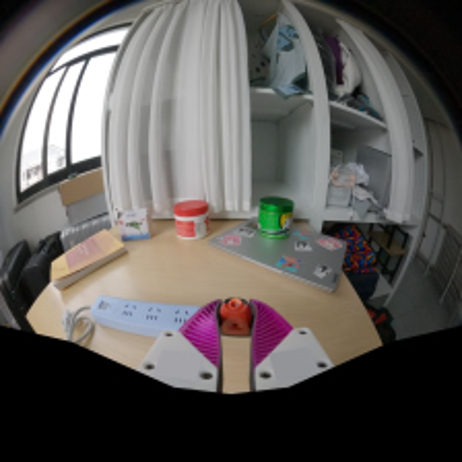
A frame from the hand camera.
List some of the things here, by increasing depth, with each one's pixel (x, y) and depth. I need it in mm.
white power strip: [133, 316]; 203 mm
gray laptop: [310, 256]; 364 mm
green container: [275, 215]; 424 mm
white jar red lid: [188, 207]; 464 mm
cardboard box: [133, 225]; 469 mm
clear plastic box: [341, 180]; 547 mm
colorful bag: [359, 256]; 638 mm
small white box: [335, 155]; 866 mm

